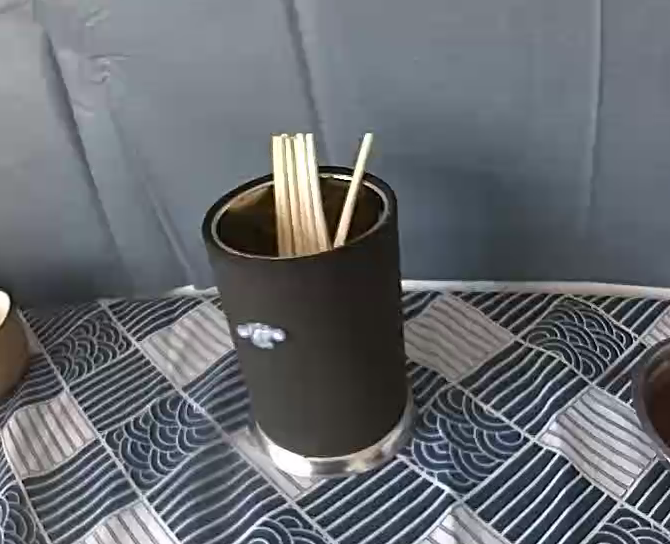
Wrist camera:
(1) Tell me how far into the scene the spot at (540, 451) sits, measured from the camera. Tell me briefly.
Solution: 14.8 inches or so.
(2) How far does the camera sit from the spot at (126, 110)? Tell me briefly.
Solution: Depth: 18.3 inches.
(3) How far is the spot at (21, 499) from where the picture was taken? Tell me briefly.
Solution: It's roughly 15.2 inches from the lens.
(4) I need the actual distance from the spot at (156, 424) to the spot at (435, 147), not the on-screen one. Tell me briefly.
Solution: Best guess: 11.6 inches.
